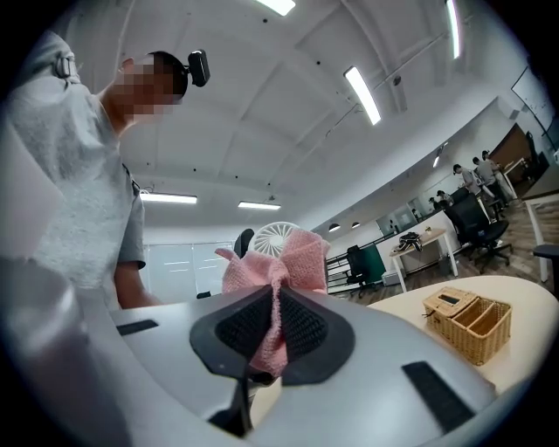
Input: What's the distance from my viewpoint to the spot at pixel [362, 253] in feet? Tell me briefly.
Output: 9.4 ft, roughly.
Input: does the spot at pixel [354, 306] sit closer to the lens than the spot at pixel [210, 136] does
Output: yes
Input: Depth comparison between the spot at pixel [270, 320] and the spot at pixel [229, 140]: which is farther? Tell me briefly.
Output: I think the spot at pixel [229, 140].
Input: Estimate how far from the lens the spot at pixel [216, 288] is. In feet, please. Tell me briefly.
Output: About 9.6 ft from the camera.
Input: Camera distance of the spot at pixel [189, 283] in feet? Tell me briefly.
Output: It's about 8.7 ft away.
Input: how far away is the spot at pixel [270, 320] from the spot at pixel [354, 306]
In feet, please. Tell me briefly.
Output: Looks like 0.2 ft.
